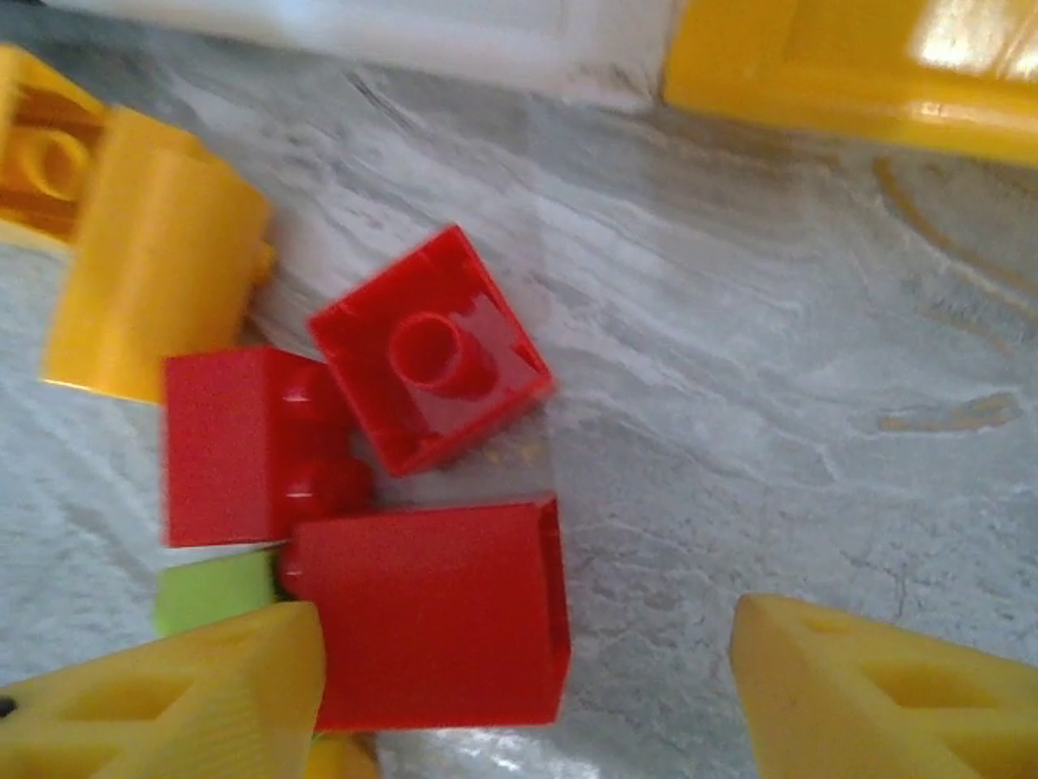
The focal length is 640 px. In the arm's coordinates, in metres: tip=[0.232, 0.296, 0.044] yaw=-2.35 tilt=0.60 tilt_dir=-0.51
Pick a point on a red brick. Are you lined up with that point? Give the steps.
Red brick: at (430, 617)
Going straight down, the gripper lands at: (528, 630)
Gap right in the image ≈ -0.014 m
Gap up in the image ≈ 0.002 m
Image right, in the arm's axes = (cos(yaw), sin(yaw)) = (cos(-2.35), sin(-2.35)) = (-0.703, -0.711)
Image up, in the arm's axes = (-sin(yaw), cos(yaw)) = (0.711, -0.703)
Move = gap right × image right + gap up × image up = -0.014 × (-0.703, -0.711) + 0.002 × (0.711, -0.703) = (0.011, 0.009) m
Target = tip + move = (0.232, 0.296) + (0.011, 0.009) = (0.243, 0.305) m
Length of the move = √(0.011² + 0.009²) = 0.014 m
Lined up (within 0.02 m)? 0.014 < 0.02, so yes
